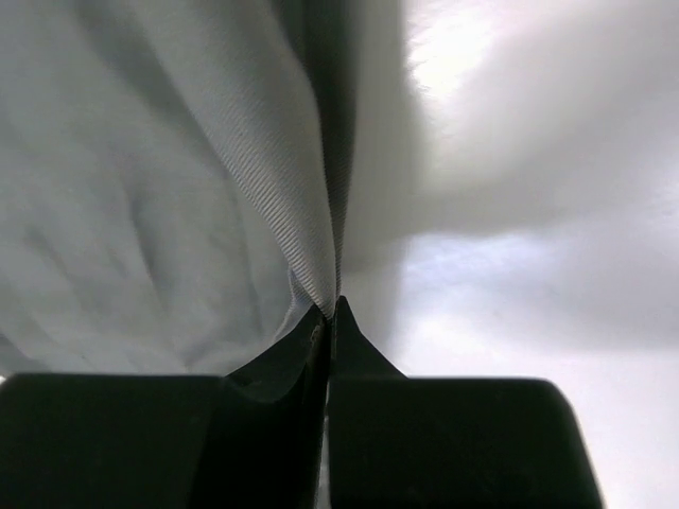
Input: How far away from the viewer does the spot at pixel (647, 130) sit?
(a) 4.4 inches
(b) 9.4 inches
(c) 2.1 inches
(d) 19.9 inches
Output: a
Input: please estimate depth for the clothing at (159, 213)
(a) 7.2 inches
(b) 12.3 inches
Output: a
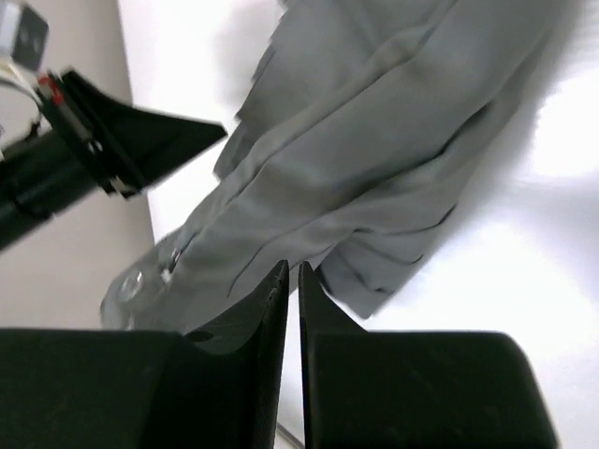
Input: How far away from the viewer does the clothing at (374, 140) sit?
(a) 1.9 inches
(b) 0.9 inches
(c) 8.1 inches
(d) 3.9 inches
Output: c
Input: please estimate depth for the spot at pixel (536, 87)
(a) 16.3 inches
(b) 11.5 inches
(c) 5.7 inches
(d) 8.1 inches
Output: d
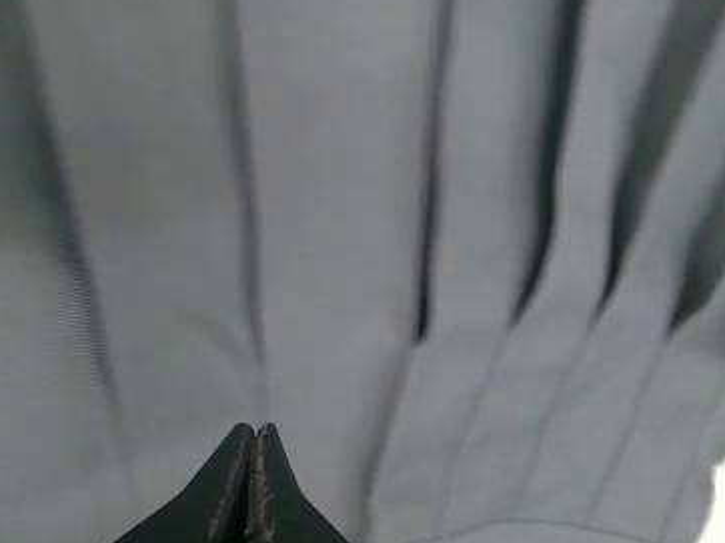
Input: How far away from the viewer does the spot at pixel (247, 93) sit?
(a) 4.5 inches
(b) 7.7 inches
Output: b
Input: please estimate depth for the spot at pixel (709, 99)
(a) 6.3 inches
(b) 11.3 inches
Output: b
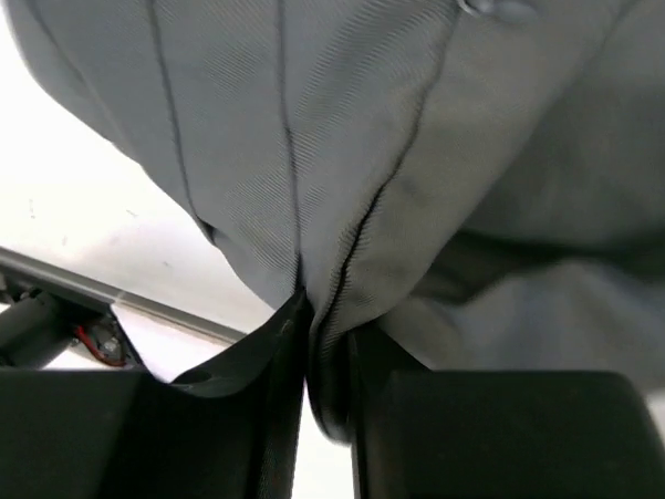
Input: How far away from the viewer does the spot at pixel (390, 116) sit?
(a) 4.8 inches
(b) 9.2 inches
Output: a
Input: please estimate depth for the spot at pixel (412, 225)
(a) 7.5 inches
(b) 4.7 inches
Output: b
